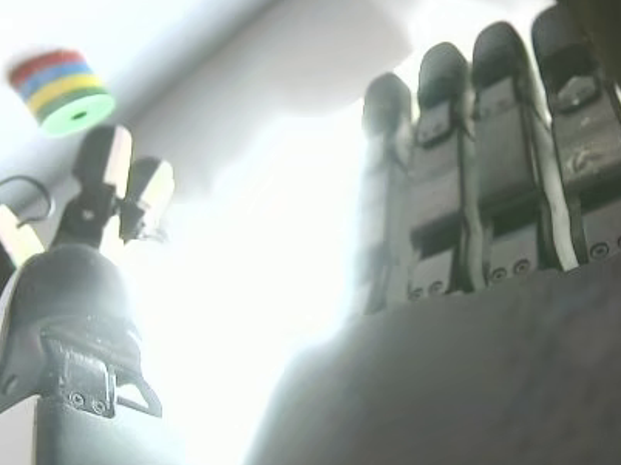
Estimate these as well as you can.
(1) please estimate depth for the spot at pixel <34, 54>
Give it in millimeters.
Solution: About 298 mm from the camera.
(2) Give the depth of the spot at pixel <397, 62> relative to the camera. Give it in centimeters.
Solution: Its depth is about 34.1 cm.
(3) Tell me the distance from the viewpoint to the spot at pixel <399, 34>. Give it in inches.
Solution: I'd say 13.2 in.
